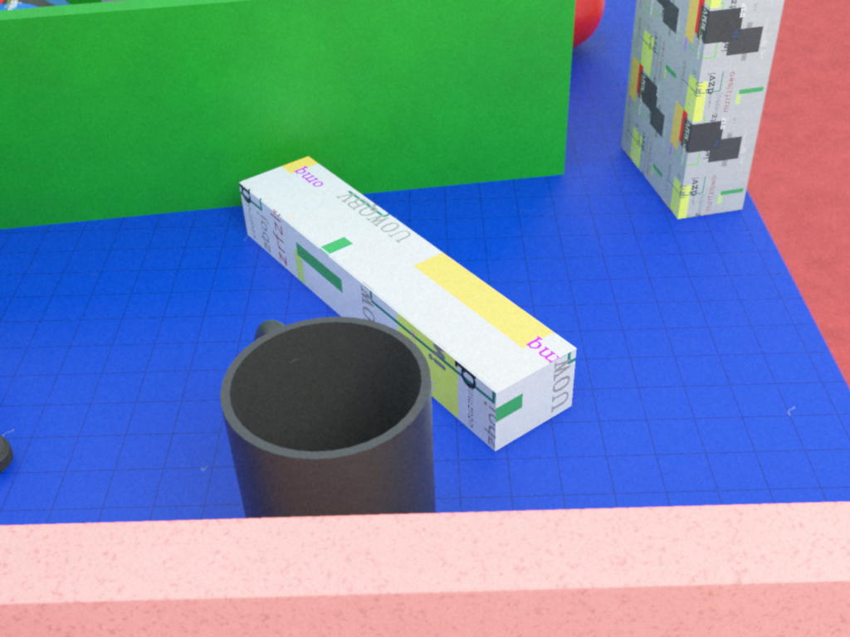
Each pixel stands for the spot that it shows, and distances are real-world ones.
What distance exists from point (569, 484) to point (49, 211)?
34.0cm

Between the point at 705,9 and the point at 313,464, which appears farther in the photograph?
the point at 705,9

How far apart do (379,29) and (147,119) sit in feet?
0.442

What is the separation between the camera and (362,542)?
20.4 centimetres

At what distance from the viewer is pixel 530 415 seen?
1.364 ft

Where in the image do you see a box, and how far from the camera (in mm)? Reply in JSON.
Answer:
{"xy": [415, 298], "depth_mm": 441}

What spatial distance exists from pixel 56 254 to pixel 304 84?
0.165 metres

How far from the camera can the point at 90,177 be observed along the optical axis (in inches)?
21.57

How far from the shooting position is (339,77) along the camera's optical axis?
0.532 m

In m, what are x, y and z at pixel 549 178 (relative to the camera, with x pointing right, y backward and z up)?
(0.074, -0.586, 0.083)

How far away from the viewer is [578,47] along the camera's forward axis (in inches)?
28.84

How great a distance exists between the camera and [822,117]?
2524mm

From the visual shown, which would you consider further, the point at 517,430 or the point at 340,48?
the point at 340,48

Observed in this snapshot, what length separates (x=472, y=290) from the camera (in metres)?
0.444

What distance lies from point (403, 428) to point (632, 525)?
105mm

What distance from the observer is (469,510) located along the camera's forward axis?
389 millimetres

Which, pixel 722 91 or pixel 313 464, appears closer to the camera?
pixel 313 464

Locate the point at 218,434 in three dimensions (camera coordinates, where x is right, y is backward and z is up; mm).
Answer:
(-89, -426, -50)
